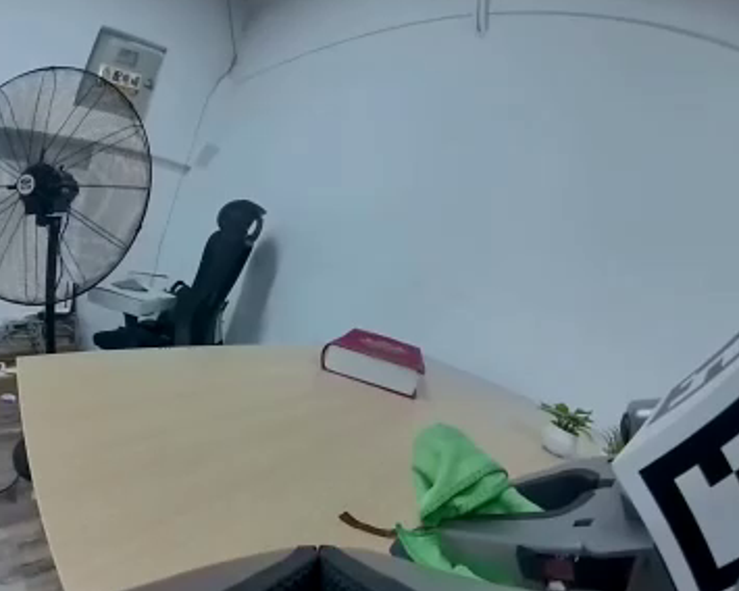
Question: Next, the distance between the cloth near (459,477) and the standing fan near (46,188). Answer in a sentence.
Answer: The cloth near (459,477) and the standing fan near (46,188) are 129.7 centimetres apart.

Question: Please compare the standing fan near (46,188) and the cloth near (459,477) and say which is nearer to the camera. Answer in a sentence.
Answer: Comparing how far the standing fan near (46,188) and the cloth near (459,477) are from the camera, the nearer is the cloth.

Question: distance from pixel (556,485) to pixel (244,155)? Answer in a sentence.
Answer: The distance from pixel (556,485) to pixel (244,155) is 210.7 centimetres.

Question: Is pixel (475,204) in excess of 200 centimetres from the lens? Return a boolean.
Answer: false

Question: If I'm looking through this camera, how far away is pixel (317,242)? Answer in a sentence.
Answer: By my estimate, pixel (317,242) is 144.2 centimetres from the camera.

Question: Is pixel (294,506) nearer the camera than pixel (244,155), or is it the reverse? Answer in a sentence.
Answer: For pixel (294,506) versus pixel (244,155), closer to the camera is pixel (294,506).

Question: What's the range from the camera to pixel (556,485)? Answer in a sentence.
Answer: The camera depth at pixel (556,485) is 15.7 centimetres.

